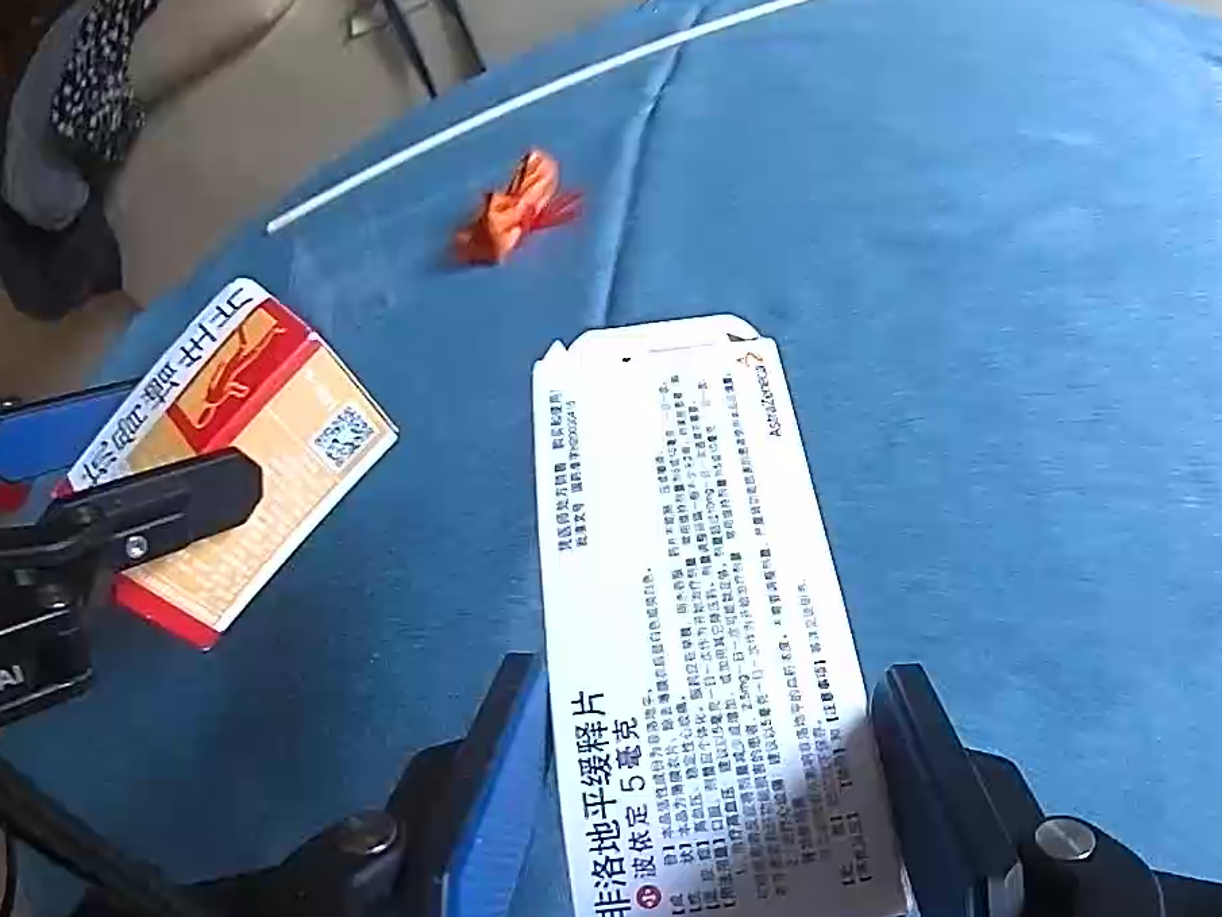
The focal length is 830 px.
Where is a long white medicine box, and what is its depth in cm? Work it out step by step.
Location: (692, 627)
Endpoints: (549, 657), (845, 613)
Size in pixels = sqrt((845 - 549)^2 + (657 - 613)^2) = 299 px
Real size ≈ 4.5 cm
Depth = focal length * real size / size in pixels = 830 * 4.5 / 299 = 12.5 cm
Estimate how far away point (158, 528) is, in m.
0.14
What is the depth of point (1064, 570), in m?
0.21
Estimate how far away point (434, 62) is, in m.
0.80
